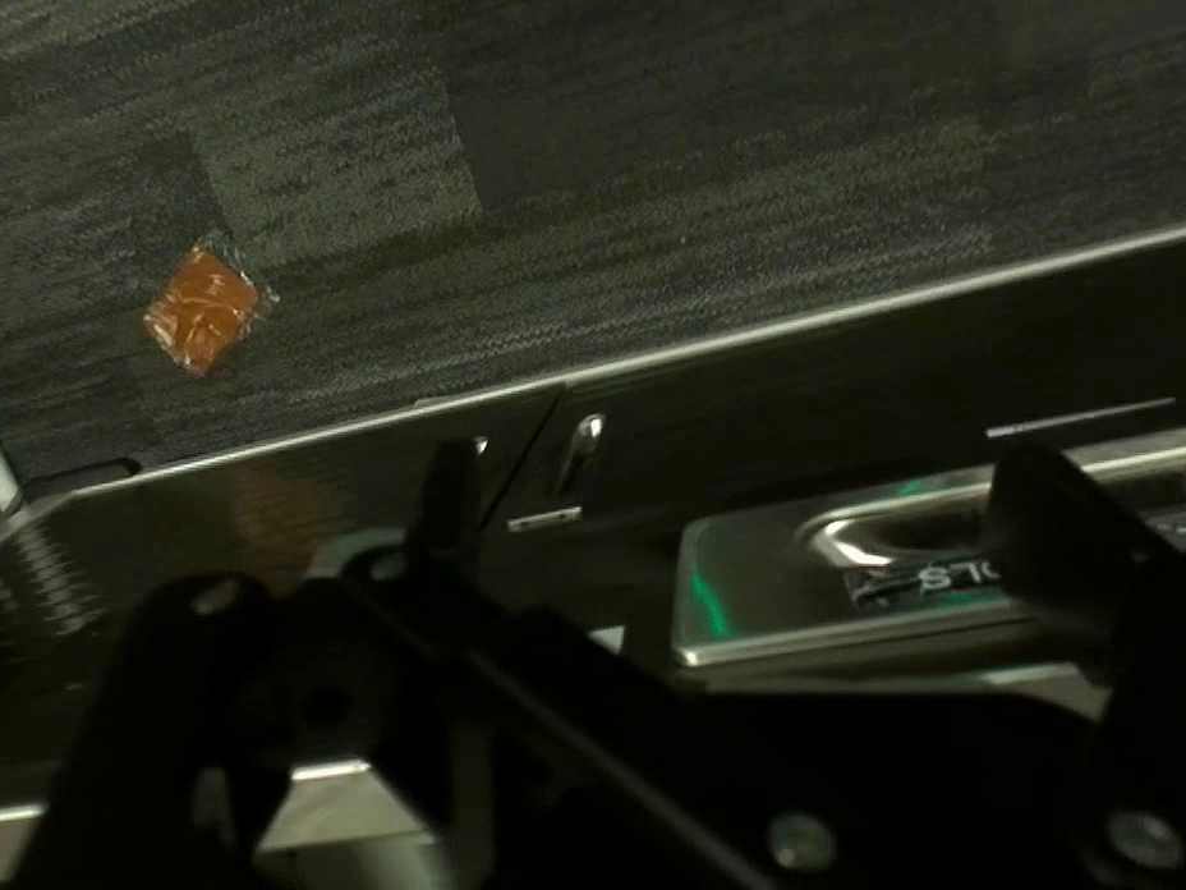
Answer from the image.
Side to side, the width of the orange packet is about 10.4 centimeters.
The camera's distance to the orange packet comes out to 111.9 centimeters.
